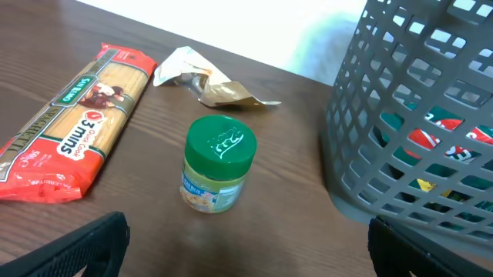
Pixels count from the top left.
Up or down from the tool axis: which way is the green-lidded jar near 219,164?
Down.
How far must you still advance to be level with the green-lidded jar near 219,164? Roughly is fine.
0.11 meters.
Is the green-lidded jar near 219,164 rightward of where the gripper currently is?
No.
